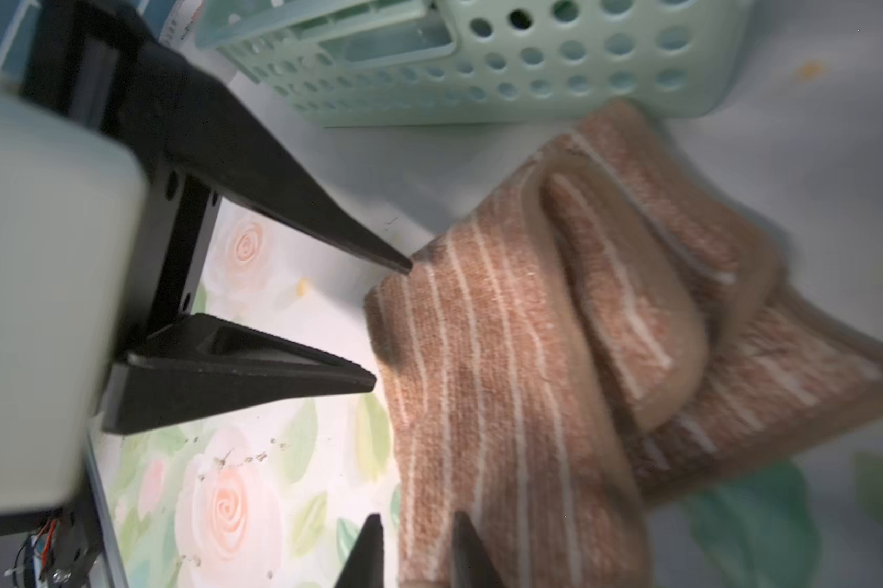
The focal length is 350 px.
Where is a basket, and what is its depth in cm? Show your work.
Pixel: (383, 61)
Edges: (233, 63), (733, 63)
Apparent size = 733 - 233 = 500 px
Physical size ≈ 22.4 cm
Distance = focal length × physical size / apparent size = 350 × 22.4 / 500 = 15.7 cm
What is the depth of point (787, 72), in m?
0.119
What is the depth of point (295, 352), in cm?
13.2
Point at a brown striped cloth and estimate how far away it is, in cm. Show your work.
Pixel: (607, 360)
Edges: (399, 530), (768, 239)
Apparent size = √((768 - 399)² + (530 - 239)²) = 470 px
Physical size ≈ 14.2 cm
Distance = focal length × physical size / apparent size = 350 × 14.2 / 470 = 10.6 cm
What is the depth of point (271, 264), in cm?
25.5
